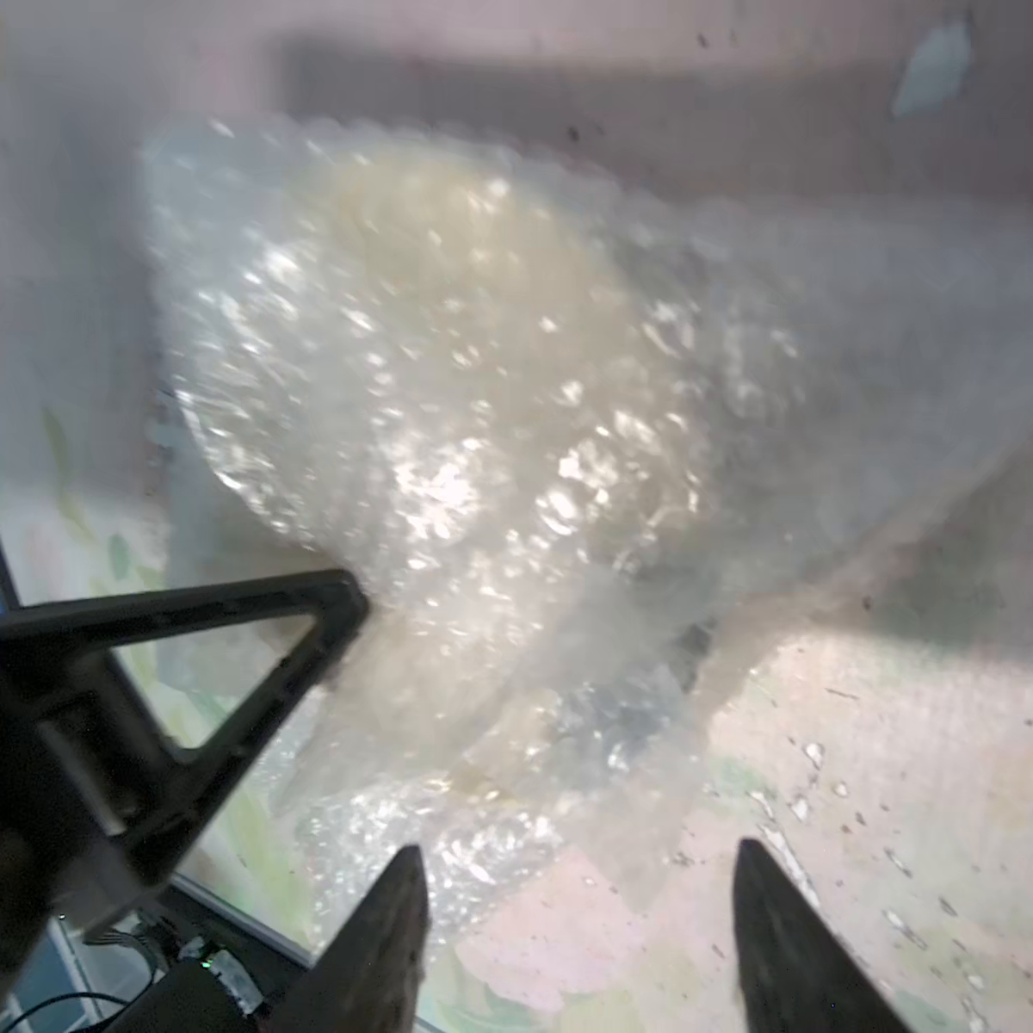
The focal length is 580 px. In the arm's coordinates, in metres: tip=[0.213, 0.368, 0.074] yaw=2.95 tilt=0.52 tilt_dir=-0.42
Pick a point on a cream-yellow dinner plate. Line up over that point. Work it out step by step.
Cream-yellow dinner plate: at (447, 268)
Spot straight below the gripper: (667, 681)
Offset right in the picture ≈ -0.043 m
Offset up in the picture ≈ 0.085 m
Picture right, in the arm's axes = (cos(yaw), sin(yaw)) = (cos(2.95), sin(2.95)) = (-0.982, 0.190)
Picture up, in the arm's axes = (-sin(yaw), cos(yaw)) = (-0.190, -0.982)
Move = offset right · picture right + offset up · picture up = -0.043 · (-0.982, 0.190) + 0.085 · (-0.190, -0.982) = (0.026, -0.092) m
Goal = tip + move = (0.213, 0.368) + (0.026, -0.092) = (0.239, 0.276) m
Distance to move = √(0.026² + (-0.092)²) = 0.096 m
Lined up before the move (within 0.02 m)? 0.096 ≥ 0.02, so no
